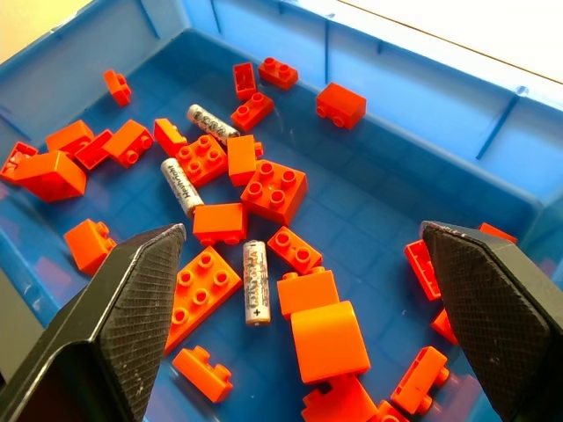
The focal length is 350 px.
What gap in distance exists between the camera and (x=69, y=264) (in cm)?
21.4

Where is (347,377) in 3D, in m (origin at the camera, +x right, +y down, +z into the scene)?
(0.031, 0.074, 0.153)

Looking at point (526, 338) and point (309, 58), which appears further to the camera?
point (309, 58)

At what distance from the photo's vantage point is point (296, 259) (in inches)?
7.40

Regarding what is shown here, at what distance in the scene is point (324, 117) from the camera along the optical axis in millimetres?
243

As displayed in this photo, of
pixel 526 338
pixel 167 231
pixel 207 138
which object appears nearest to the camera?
pixel 526 338

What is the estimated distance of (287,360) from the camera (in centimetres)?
17.3

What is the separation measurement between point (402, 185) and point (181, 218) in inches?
5.47

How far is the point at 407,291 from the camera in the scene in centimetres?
18.1

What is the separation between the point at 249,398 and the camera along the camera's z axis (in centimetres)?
16.8

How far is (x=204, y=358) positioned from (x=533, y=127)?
19.9 cm

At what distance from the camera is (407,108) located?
0.215 meters

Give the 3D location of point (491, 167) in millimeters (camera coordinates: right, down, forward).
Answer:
(125, -25, 201)

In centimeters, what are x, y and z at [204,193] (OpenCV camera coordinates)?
(-4.7, -1.1, 23.0)

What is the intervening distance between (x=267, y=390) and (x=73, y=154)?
21.5 cm

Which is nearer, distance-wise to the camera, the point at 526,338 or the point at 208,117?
the point at 526,338

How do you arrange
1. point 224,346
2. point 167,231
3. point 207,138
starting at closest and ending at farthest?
point 167,231
point 224,346
point 207,138

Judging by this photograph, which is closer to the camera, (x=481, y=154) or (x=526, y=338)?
(x=526, y=338)

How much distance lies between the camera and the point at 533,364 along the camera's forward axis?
59mm

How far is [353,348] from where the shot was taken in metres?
0.147

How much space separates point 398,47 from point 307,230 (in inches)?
4.50

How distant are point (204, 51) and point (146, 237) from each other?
25.8 centimetres
